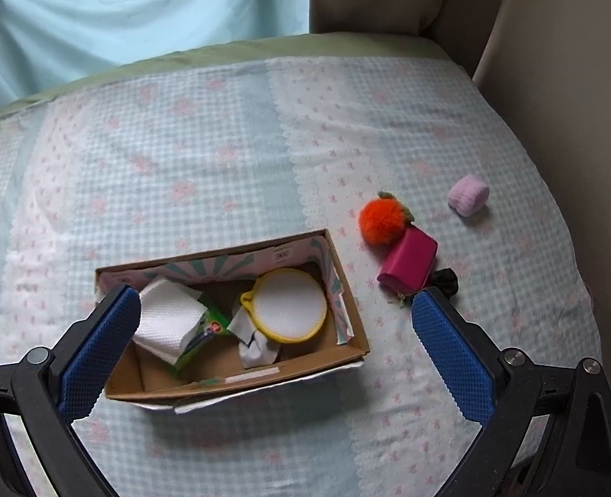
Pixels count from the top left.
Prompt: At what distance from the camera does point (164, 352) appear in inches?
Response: 14.9

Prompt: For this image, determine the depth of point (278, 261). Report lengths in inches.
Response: 17.7

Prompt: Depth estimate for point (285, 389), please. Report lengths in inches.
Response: 16.7

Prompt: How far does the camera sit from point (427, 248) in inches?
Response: 18.9

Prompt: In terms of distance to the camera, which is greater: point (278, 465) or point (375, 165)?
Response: point (375, 165)

